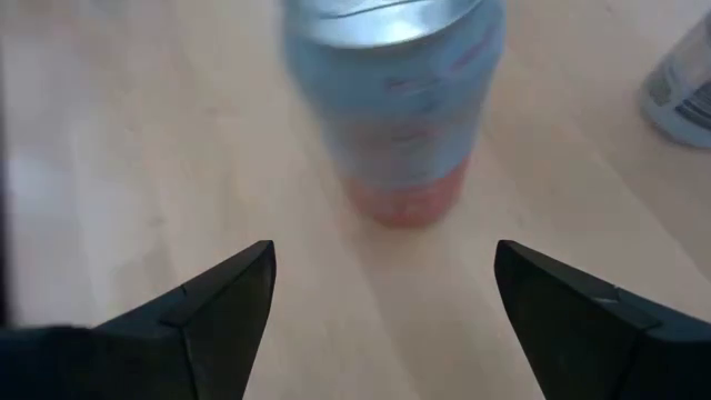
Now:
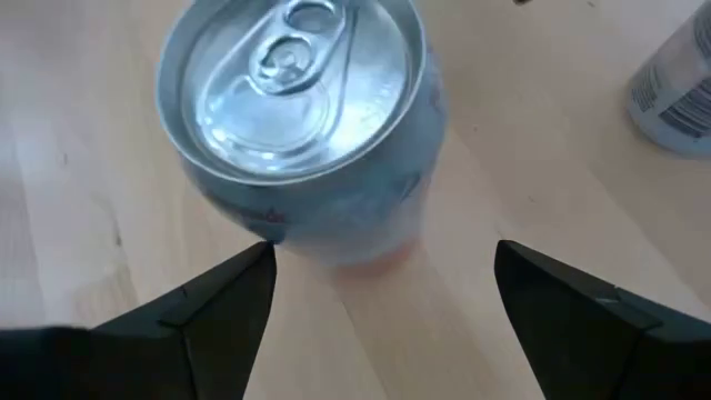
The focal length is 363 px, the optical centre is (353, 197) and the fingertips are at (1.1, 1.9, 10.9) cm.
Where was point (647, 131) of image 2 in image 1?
[662, 125]
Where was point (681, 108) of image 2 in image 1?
[695, 101]
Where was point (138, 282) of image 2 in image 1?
[176, 260]
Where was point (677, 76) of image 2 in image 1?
[690, 71]
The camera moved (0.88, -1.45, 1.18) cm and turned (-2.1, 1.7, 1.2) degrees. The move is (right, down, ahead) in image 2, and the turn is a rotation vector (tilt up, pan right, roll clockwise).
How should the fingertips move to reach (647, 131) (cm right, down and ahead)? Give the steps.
Same point in image 1: (662, 125)
Lens distortion: small
Without the rotation = (662, 125) rotated by (2.1, -1.7, -1.2) degrees = (645, 107)
Disparity in y = 107 - 131 = -24 px
Pixels from centre = 107 - 197 = -90 px
Depth = (focal length · move down - pixels from centre · move ahead) / disparity = (363 · (-1.45) - (-90) · 1.18) / (-24) = (-526.35 - (-106.2)) / (-24) = -420.15 / (-24) = 17.5 cm
Right of the camera ≈ 14.4 cm
Down from the camera ≈ -3.2 cm
Offset = (right, down, depth) - fingertips = (14.4, -3.2, 17.5) - (1.1, 1.9, 10.9) = (13.3, -5.1, 6.6) cm
Would the fingertips close on that exact spot? no
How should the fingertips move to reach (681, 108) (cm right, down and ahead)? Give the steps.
Same point in image 1: (695, 101)
Lens distortion: small
Without the rotation = (695, 101) rotated by (2.1, -1.7, -1.2) degrees = (677, 82)
Disparity in y = 82 - 108 = -26 px
Pixels from centre = 82 - 197 = -115 px
Depth = (focal length · move down - pixels from centre · move ahead) / disparity = (363 · (-1.45) - (-115) · 1.18) / (-26) = (-526.35 - (-135.7)) / (-26) = -390.65 / (-26) = 15.0 cm
Right of the camera ≈ 13.8 cm
Down from the camera ≈ -3.7 cm
Offset = (right, down, depth) - fingertips = (13.8, -3.7, 15.0) - (1.1, 1.9, 10.9) = (12.7, -5.6, 4.1) cm
Would the fingertips close on that exact spot? no
